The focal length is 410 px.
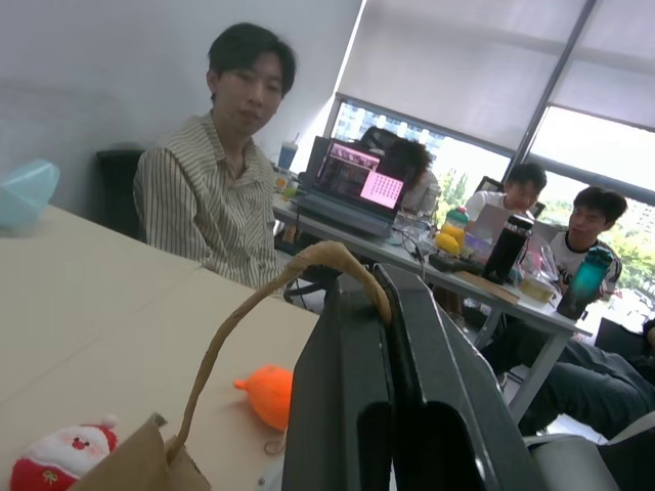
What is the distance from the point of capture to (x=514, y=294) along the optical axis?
3.634 feet

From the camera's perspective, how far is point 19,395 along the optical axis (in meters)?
0.33

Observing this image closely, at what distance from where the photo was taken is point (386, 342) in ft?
0.22

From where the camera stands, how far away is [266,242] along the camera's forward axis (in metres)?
1.12

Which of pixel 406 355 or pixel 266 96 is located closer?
pixel 406 355

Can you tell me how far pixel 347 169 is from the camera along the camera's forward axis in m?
1.40

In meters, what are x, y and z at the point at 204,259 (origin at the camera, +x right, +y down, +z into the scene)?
(-0.267, 0.028, 0.880)

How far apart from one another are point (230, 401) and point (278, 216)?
90.8 centimetres

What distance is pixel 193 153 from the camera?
0.86 m

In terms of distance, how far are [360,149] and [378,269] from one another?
134.2 cm

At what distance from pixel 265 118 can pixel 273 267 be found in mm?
417

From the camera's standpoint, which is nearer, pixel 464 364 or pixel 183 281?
pixel 464 364

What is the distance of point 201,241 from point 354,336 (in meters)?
0.85

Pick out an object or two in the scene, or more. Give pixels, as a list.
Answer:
- cord handle (227, 324)

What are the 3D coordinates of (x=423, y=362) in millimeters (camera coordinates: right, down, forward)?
(15, 18, 61)

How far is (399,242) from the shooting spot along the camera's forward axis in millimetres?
1293

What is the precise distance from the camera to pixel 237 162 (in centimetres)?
100.3

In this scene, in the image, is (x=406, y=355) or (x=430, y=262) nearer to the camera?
(x=406, y=355)
